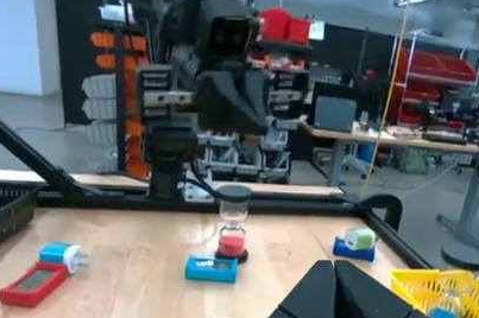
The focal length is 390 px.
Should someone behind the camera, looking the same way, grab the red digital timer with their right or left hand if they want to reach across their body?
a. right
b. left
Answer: a.
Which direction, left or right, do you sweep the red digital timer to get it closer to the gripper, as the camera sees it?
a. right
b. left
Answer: a.
